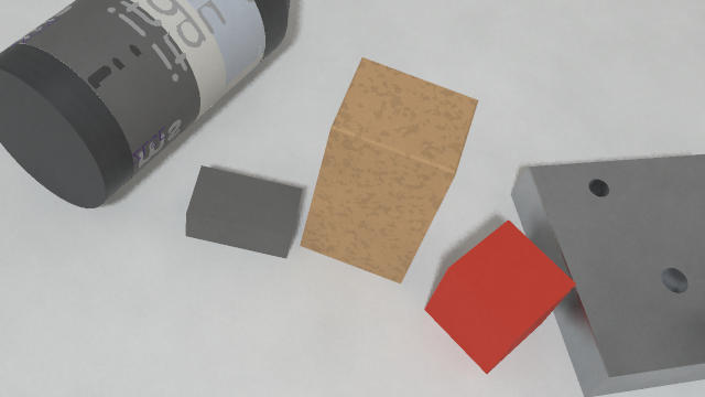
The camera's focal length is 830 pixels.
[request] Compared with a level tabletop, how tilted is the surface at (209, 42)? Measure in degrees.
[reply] 52
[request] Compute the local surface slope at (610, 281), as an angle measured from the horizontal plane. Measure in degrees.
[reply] 0
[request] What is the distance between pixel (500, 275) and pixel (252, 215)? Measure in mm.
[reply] 99
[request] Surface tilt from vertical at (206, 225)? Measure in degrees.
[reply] 0
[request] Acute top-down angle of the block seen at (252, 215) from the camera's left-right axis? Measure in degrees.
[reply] 9
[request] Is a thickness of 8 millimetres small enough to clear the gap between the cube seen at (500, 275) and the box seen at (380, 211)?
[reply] yes
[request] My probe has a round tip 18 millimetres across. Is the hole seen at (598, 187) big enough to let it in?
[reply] no
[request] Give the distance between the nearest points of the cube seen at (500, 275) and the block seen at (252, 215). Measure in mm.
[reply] 60
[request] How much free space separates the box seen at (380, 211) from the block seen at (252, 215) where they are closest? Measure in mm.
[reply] 4
